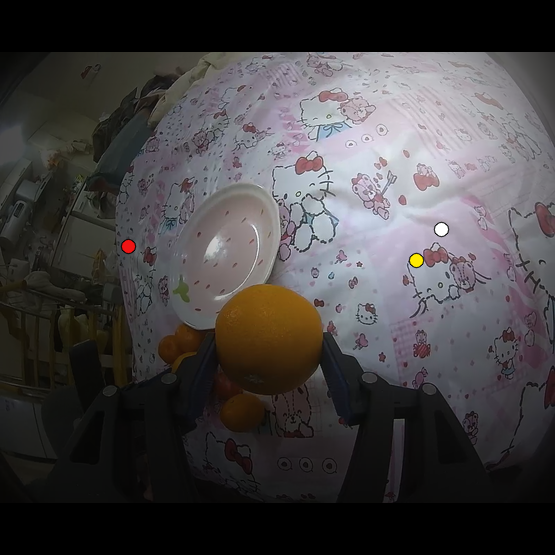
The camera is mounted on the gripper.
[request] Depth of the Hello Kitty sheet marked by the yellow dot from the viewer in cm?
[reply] about 14.8 cm
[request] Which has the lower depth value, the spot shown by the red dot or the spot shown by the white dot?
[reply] the spot shown by the white dot
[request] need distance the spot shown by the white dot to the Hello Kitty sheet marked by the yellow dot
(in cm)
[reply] about 4.0 cm
